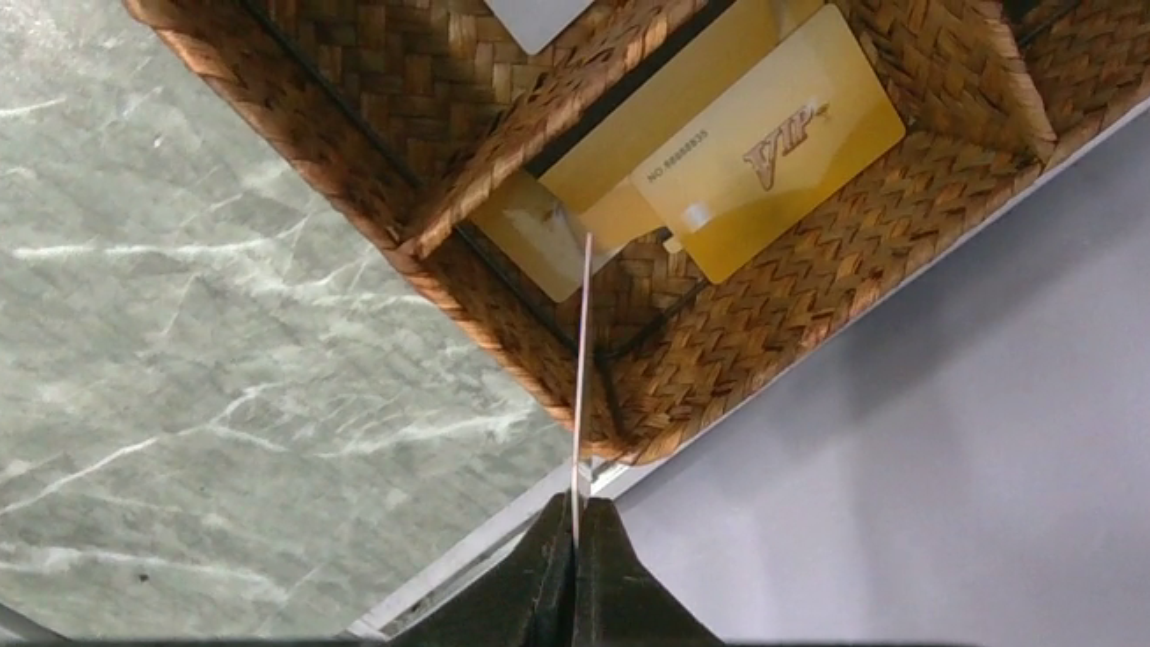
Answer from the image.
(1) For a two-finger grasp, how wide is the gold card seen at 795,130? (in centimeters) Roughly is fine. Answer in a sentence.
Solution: The physical width of the gold card seen at 795,130 comes out to 5 centimeters.
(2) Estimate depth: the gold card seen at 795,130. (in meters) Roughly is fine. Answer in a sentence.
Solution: From where the picture was taken, the gold card seen at 795,130 is about 0.26 meters away.
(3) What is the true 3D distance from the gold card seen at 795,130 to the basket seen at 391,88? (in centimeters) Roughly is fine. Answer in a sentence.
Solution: The distance from the gold card seen at 795,130 to the basket seen at 391,88 is 14 centimeters.
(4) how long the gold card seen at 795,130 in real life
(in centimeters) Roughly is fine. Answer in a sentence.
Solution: At its longest, the gold card seen at 795,130 measures roughly 9 centimeters.
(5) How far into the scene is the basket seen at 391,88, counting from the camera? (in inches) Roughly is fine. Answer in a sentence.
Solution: The basket seen at 391,88 has a depth from the camera of 10 inches.
